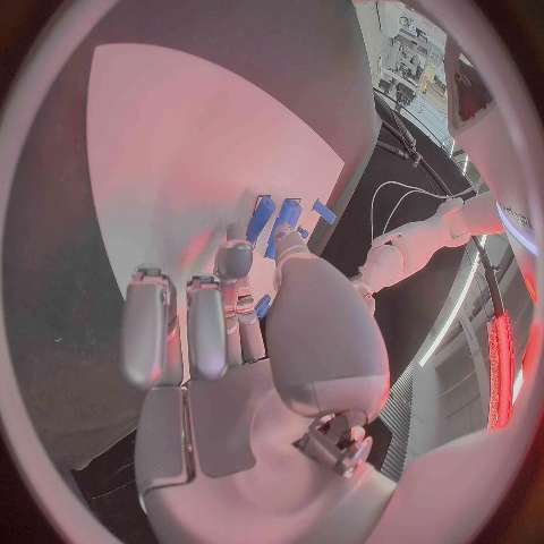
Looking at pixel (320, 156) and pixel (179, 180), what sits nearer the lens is pixel (179, 180).
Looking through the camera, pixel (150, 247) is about 3.2 in away.
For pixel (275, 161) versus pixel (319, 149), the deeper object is pixel (319, 149).
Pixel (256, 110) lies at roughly 3.3 in from the camera.
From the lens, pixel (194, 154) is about 2.9 in away.
